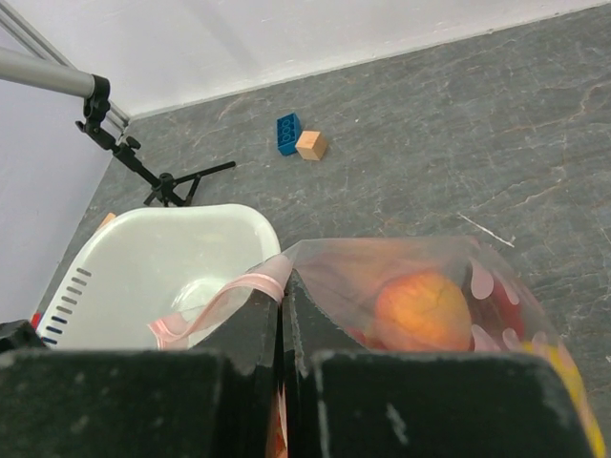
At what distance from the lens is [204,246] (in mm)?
489

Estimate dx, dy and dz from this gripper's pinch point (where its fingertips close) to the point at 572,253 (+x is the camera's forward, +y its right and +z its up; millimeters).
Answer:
(244, 257, -5)

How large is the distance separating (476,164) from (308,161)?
0.743 feet

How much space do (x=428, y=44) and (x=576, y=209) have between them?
34.0cm

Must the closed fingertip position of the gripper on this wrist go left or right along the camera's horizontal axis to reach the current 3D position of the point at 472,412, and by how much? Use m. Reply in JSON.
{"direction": "right", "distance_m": 0.022}

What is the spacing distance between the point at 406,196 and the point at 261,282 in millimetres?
403

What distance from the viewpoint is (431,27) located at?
2.011ft

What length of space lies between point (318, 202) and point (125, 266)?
259 mm

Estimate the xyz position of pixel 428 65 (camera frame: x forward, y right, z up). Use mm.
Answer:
(597, 174, 234)

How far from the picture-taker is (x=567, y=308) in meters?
0.372

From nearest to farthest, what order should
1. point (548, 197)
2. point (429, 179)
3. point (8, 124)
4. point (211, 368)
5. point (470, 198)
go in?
point (211, 368) < point (548, 197) < point (470, 198) < point (429, 179) < point (8, 124)

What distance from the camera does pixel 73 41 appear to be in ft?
2.571

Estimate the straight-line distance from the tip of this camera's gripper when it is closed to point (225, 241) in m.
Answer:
0.318

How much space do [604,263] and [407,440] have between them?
43.3 centimetres

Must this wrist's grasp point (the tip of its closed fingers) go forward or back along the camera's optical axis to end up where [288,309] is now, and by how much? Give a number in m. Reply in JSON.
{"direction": "back", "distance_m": 0.044}

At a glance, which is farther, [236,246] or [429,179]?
[429,179]

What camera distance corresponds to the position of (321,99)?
0.661 meters

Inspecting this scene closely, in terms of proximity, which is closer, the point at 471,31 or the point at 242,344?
the point at 242,344

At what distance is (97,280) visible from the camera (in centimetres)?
47.8

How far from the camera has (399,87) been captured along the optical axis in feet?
1.969

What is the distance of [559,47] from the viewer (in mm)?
517

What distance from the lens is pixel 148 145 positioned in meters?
0.824

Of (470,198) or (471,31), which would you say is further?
(471,31)

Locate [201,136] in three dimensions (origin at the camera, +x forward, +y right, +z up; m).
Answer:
(0.757, -0.193, 0.171)

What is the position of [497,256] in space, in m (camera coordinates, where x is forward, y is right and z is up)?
(0.419, 0.191, -0.027)

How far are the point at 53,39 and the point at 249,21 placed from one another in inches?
16.81

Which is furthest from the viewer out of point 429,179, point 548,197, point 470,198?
point 429,179
